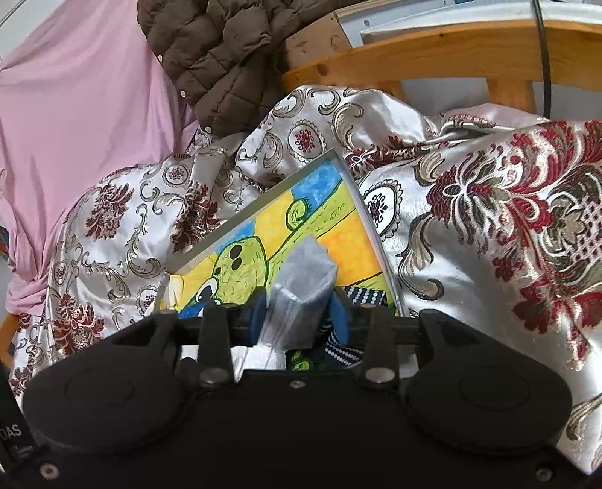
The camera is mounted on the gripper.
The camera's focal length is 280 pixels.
(1) Depth comparison between pixel (165,140) and pixel (247,310): which is farther?
Solution: Pixel (165,140), by depth.
(2) Give an estimate of the distance between pixel (247,310) and pixel (165,140). No need to be exact.
Solution: About 1019 millimetres.
(3) Which is the closer of the two, pixel (397,321) or pixel (385,420)?
Solution: Pixel (385,420) sits closer.
(4) What distance separates pixel (464,362) from the camera? No need to be exact.
Solution: It's roughly 53 millimetres from the lens.
(5) Pixel (85,122) and pixel (293,328): which of them is farther from the lens?
Solution: I'd go with pixel (85,122).
(6) Measure pixel (85,122) to pixel (464,362), straight line. No need to be exact.
Solution: roughly 1195 millimetres
